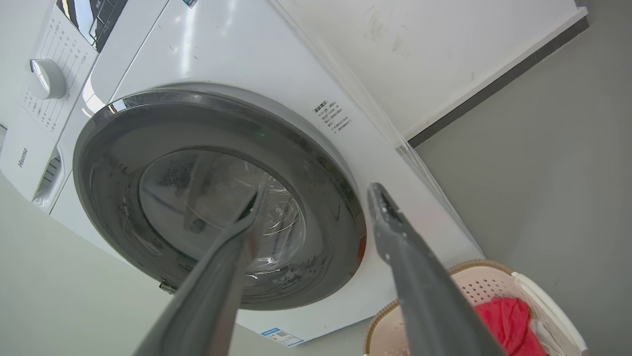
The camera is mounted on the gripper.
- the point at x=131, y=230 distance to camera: 464 mm.
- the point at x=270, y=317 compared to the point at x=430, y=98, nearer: The point at x=270, y=317.
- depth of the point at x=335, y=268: 454 mm.
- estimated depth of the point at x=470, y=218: 656 mm.
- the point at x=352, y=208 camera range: 360 mm.
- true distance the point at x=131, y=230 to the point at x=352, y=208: 431 mm.
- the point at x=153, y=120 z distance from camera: 319 mm.
